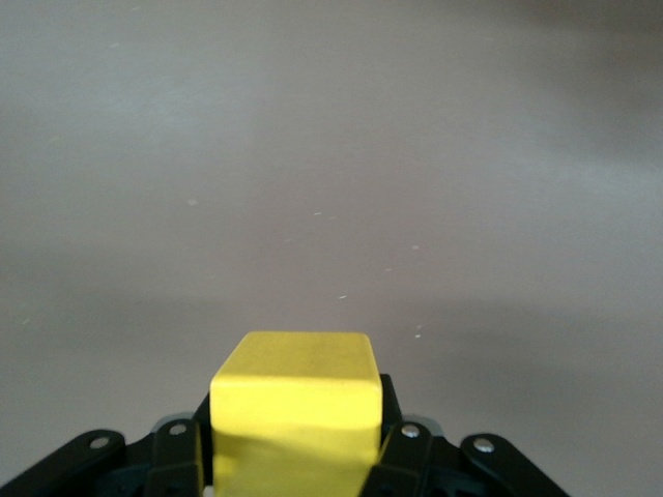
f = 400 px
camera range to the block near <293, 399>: 12 cm
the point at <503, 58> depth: 33 cm
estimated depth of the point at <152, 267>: 36 cm
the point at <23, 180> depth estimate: 35 cm
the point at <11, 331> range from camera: 37 cm
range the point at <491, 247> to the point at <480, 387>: 13 cm
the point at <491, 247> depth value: 35 cm
